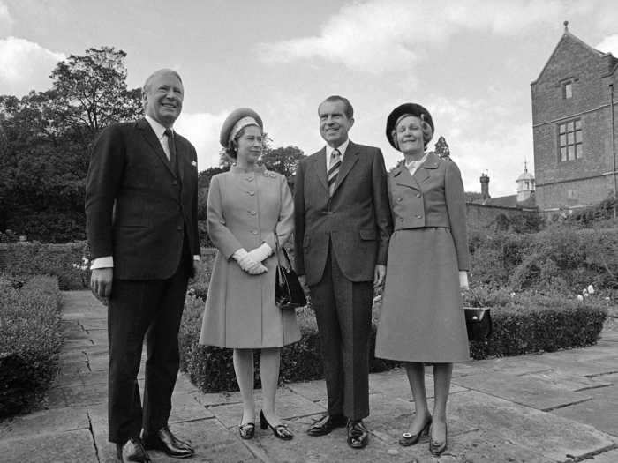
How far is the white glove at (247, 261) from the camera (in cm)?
296.1
